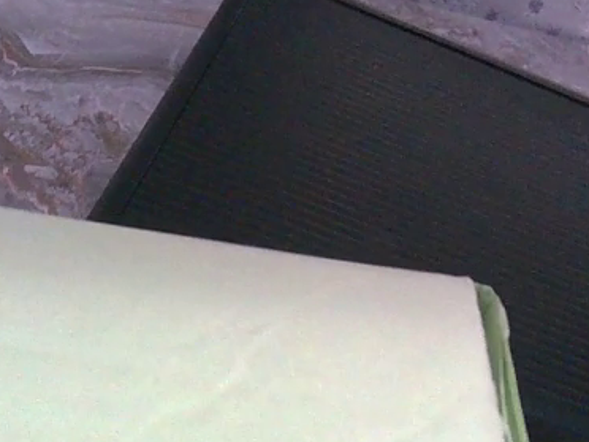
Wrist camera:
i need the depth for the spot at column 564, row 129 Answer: Somewhere near 0.324 meters.
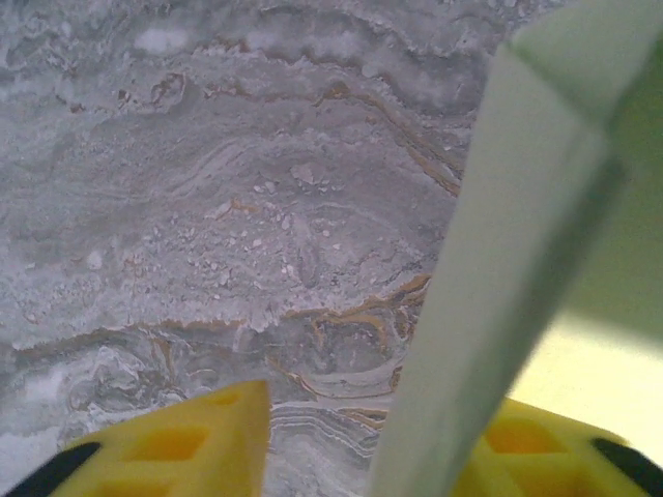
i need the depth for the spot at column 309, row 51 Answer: Somewhere near 0.162 meters.
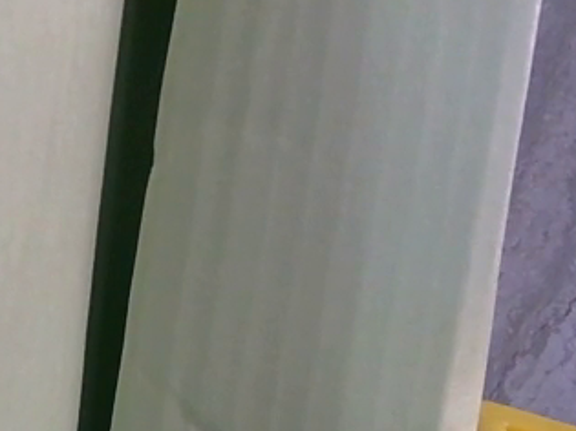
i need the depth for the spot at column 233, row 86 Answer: Somewhere near 0.063 meters.
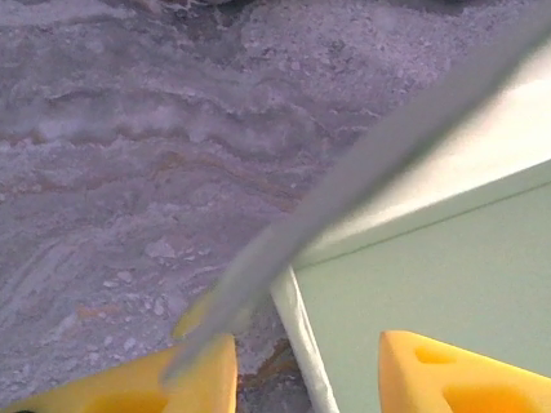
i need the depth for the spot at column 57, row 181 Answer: Somewhere near 0.194 meters.
